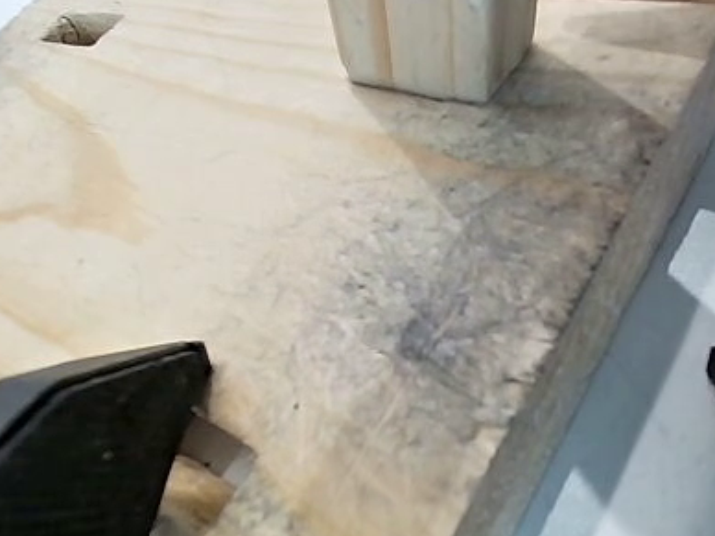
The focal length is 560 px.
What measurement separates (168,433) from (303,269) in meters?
0.03

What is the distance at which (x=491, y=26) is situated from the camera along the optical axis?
0.11 metres

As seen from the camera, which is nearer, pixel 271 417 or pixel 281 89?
pixel 271 417

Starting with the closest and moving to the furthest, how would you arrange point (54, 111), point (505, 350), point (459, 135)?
point (505, 350)
point (459, 135)
point (54, 111)

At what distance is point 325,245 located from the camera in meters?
0.10

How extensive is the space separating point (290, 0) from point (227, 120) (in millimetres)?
48

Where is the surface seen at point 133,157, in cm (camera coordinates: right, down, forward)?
(-5.1, -2.5, 14.5)

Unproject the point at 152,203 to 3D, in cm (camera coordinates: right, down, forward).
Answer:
(-4.3, -1.3, 13.1)

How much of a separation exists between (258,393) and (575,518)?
2.27 inches

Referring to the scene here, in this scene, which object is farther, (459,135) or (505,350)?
(459,135)

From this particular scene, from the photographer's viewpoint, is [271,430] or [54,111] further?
[54,111]

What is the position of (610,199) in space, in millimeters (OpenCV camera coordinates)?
(41, -11, 87)

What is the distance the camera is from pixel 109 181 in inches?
5.59

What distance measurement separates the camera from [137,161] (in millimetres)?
143

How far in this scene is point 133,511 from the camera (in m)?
0.08

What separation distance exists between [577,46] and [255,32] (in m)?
0.09

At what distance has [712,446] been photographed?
0.09 meters

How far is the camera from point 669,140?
0.09 m

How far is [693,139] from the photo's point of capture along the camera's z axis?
4.03 inches

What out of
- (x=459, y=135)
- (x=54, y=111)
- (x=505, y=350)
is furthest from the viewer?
(x=54, y=111)

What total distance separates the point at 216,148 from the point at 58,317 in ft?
0.16

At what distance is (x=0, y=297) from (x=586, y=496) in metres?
0.12

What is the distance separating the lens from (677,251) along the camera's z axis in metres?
0.11
